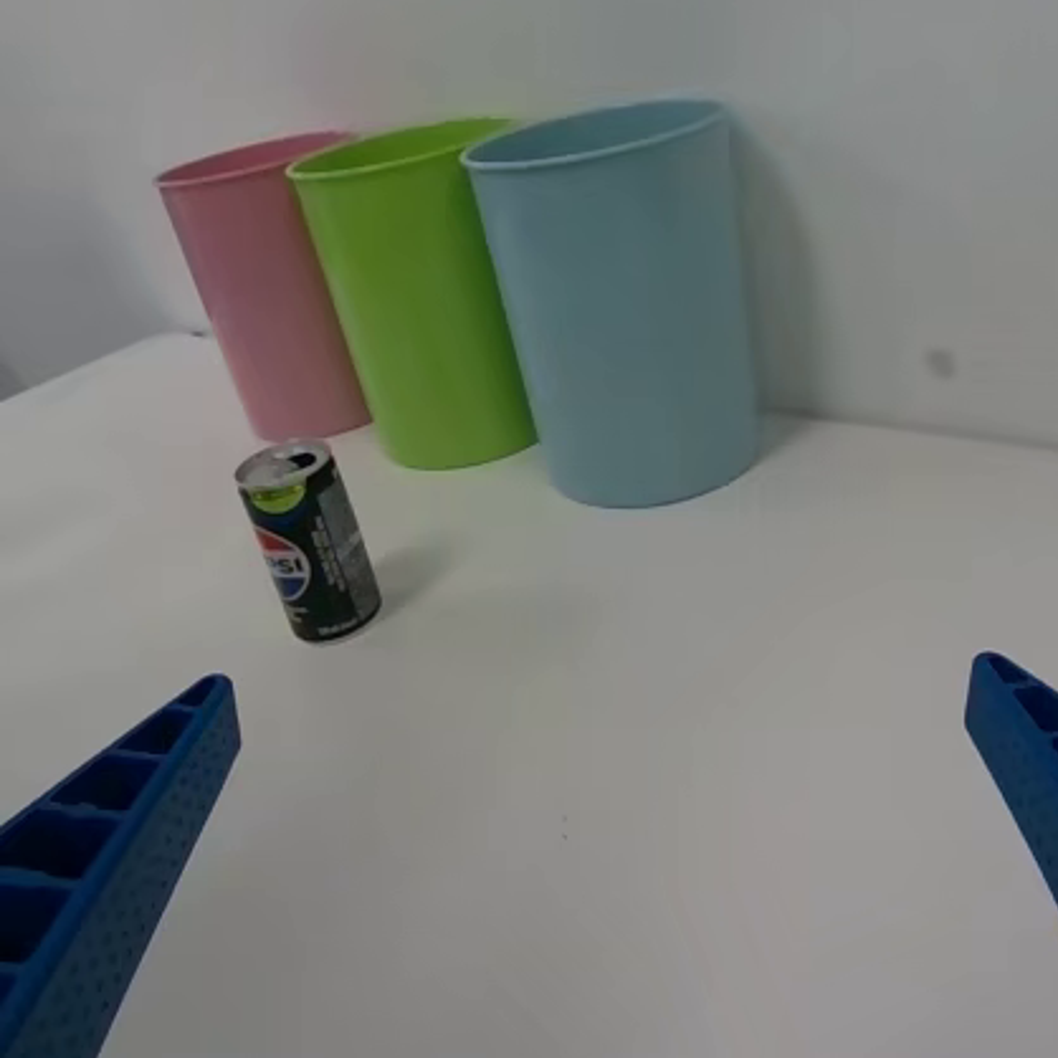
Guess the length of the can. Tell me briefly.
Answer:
0.113m, roughly.
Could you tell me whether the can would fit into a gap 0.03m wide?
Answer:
no
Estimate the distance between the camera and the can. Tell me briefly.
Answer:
Approximately 0.524m.
